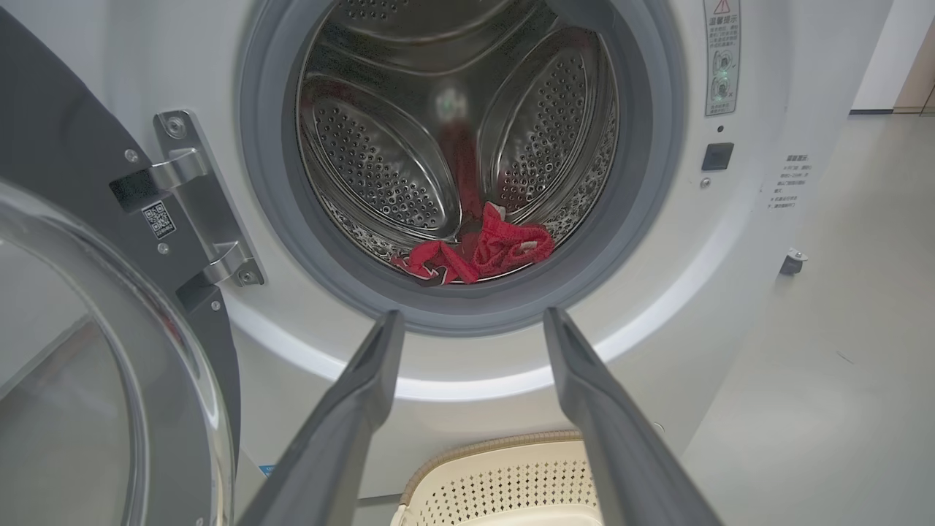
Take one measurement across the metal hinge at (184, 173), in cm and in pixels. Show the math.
Actual span ≈ 11.2 cm
Edges: (159, 113), (228, 277)
Span in the image = √((228 - 159)² + (277 - 113)²) = 178 px
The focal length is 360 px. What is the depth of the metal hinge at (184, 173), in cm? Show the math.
Depth = focal length · actual span / span in the image = 360 · 11.2 / 178 = 22.7 cm
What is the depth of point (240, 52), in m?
0.199
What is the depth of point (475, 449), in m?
0.383
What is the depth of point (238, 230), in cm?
26.3
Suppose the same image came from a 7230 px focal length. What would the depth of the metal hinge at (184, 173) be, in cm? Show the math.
Depth = focal length · actual span / span in the image = 7230 · 11.2 / 178 = 454.9 cm
